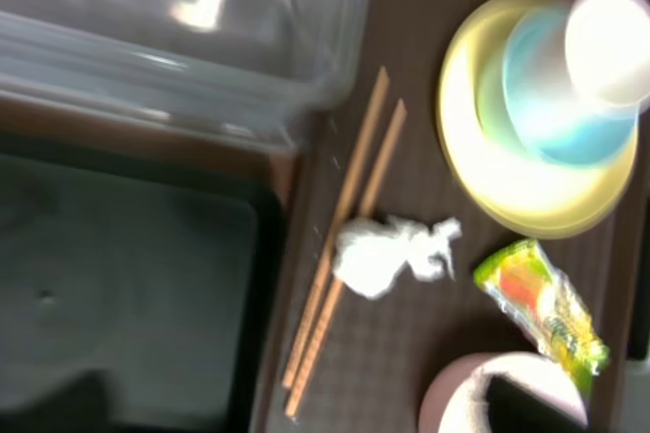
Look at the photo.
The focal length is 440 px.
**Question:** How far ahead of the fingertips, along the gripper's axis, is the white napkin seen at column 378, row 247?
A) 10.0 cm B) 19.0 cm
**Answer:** B)

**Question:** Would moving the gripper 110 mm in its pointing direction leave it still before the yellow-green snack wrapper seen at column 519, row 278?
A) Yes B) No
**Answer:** A)

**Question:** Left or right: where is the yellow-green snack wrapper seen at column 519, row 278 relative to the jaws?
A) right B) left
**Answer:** A)

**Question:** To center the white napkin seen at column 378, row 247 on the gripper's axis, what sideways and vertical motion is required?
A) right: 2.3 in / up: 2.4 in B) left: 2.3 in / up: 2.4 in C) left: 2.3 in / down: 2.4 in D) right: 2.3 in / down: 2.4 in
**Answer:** D)

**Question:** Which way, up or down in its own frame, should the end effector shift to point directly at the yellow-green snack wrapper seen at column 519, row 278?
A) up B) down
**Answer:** B)

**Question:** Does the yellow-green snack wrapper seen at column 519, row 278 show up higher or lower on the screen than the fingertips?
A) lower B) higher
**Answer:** B)

